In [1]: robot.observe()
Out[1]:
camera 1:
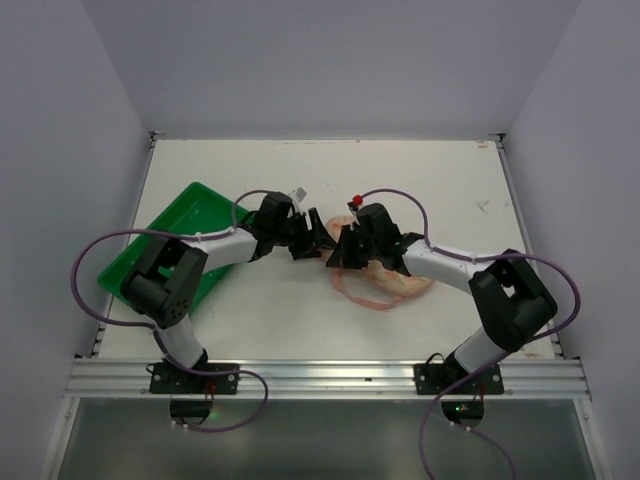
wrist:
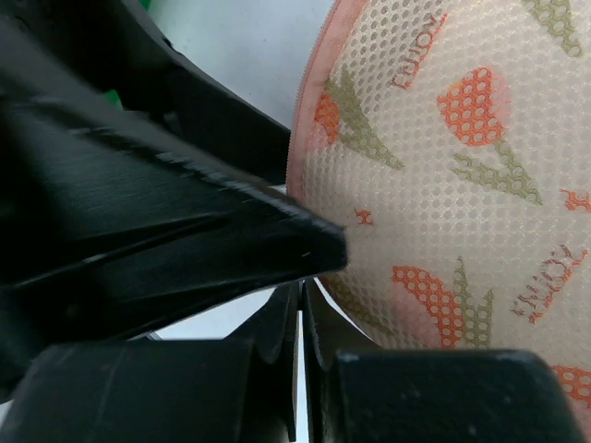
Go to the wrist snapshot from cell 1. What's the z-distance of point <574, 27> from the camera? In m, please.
0.084 m
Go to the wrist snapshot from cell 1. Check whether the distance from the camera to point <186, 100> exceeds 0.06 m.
yes
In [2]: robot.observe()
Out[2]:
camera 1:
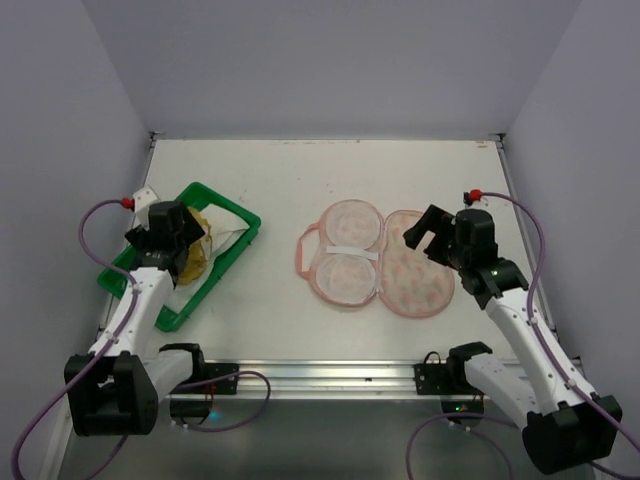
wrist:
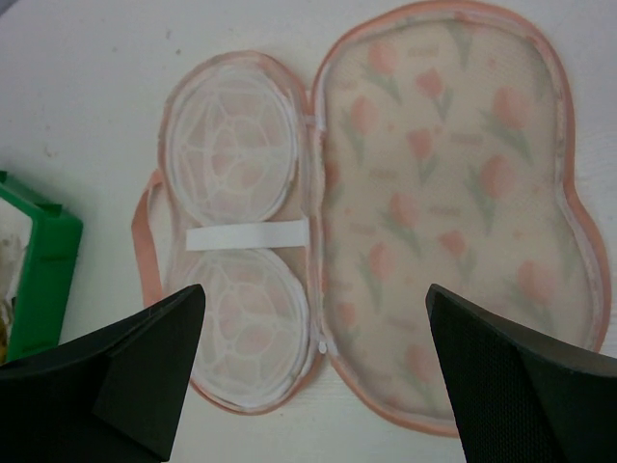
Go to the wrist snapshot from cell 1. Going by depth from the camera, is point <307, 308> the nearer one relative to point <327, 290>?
yes
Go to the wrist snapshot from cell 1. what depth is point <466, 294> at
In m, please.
0.099 m
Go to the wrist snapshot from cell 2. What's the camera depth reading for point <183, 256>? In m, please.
0.399 m
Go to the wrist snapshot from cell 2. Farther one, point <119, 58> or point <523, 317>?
point <119, 58>
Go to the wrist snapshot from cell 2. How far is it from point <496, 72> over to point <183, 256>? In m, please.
0.327 m
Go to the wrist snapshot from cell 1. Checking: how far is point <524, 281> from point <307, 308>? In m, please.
0.057 m
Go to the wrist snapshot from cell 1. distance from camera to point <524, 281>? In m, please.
0.090 m
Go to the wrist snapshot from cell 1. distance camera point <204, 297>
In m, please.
0.102 m
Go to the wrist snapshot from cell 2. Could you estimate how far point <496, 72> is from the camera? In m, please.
0.261 m
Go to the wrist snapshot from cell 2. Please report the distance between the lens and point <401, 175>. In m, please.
0.293 m
